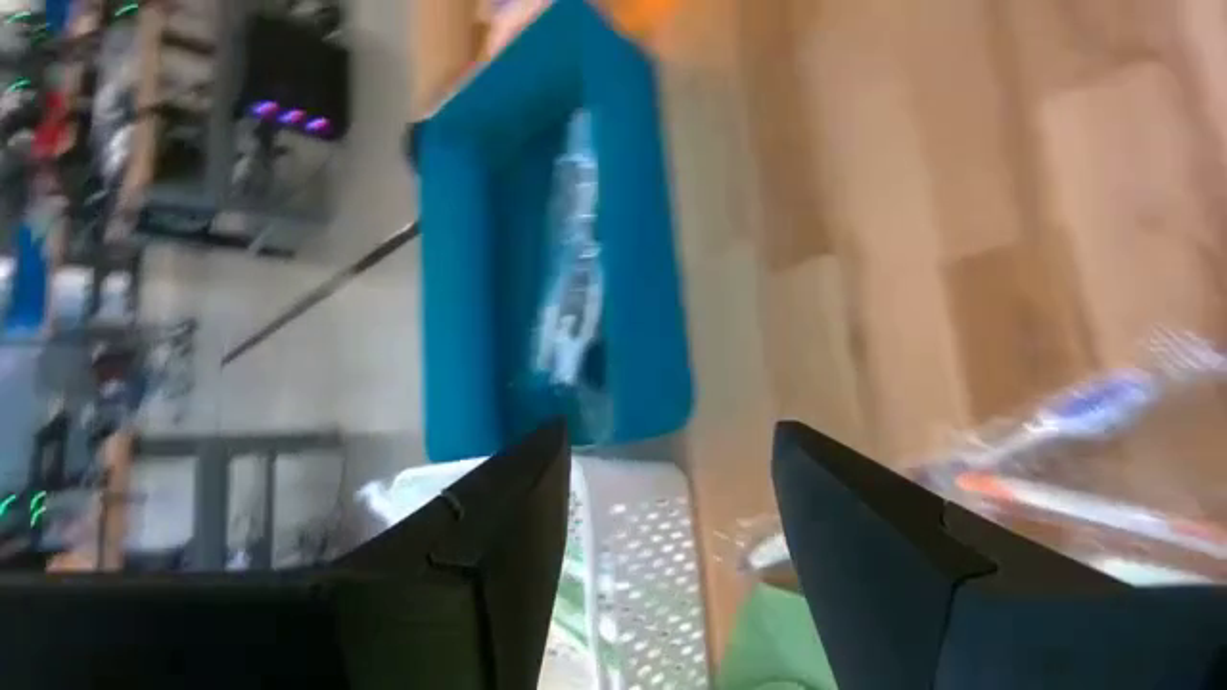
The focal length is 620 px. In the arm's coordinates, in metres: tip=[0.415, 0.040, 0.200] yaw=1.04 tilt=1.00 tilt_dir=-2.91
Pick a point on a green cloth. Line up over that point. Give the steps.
Green cloth: at (773, 654)
Where the gripper would land: (1003, 500)
Gap right in the image: about -0.107 m
Gap up in the image: about -0.064 m
Image right, in the arm's axes = (cos(yaw), sin(yaw)) = (cos(1.04), sin(1.04)) = (0.506, 0.862)
Image up, in the arm's axes = (-sin(yaw), cos(yaw)) = (-0.862, 0.506)
Move = gap right * image right + gap up * image up = -0.107 * (0.506, 0.862) + (-0.064) * (-0.862, 0.506) = (0.001, -0.125) m
Goal = tip + move = (0.415, 0.040) + (0.001, -0.125) = (0.416, -0.085) m
Distance to move = sqrt(0.001^2 + (-0.125)^2) = 0.125 m
Lined up already (within 0.02 m)? 0.125 >= 0.02, so no
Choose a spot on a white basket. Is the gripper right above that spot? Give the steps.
White basket: at (627, 529)
Where the gripper would land: (1003, 500)
Gap right in the image: about -0.139 m
Gap up in the image: about -0.008 m
Image right, in the arm's axes = (cos(yaw), sin(yaw)) = (cos(1.04), sin(1.04)) = (0.506, 0.862)
Image up, in the arm's axes = (-sin(yaw), cos(yaw)) = (-0.862, 0.506)
Move = gap right * image right + gap up * image up = -0.139 * (0.506, 0.862) + (-0.008) * (-0.862, 0.506) = (-0.063, -0.124) m
Goal = tip + move = (0.415, 0.040) + (-0.063, -0.124) = (0.352, -0.084) m
Distance to move = sqrt((-0.063)^2 + (-0.124)^2) = 0.139 m
Lined up (within 0.02 m)? 0.139 >= 0.02, so no
